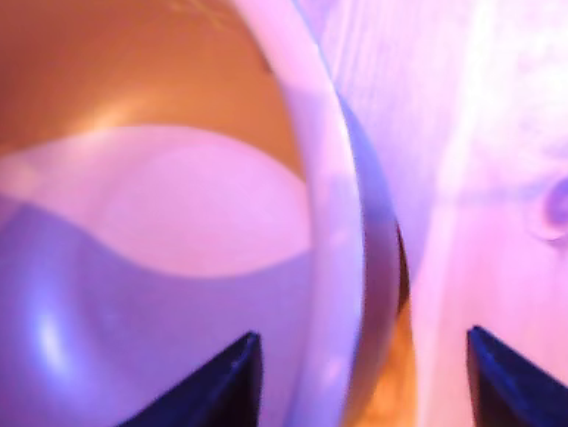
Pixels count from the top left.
Give me the range from the camera to point <331, 346>.
[A] 5.0 centimeters
[B] 10.7 centimeters
[B]
Give me the range from the camera to point <317, 355>.
[A] 10.7 centimeters
[B] 7.1 centimeters
[C] 16.2 centimeters
[D] 4.7 centimeters
[A]
Give me the range from the camera to point <490, 181>.
[A] 20.4 centimeters
[B] 29.0 centimeters
[A]
Give me the range from the camera to point <526, 37>.
[A] 10.4 centimeters
[B] 40.2 centimeters
[C] 5.3 centimeters
[D] 20.4 centimeters
[D]
Give me the range from the camera to point <526, 58>.
[A] 20.4 centimeters
[B] 9.5 centimeters
[A]
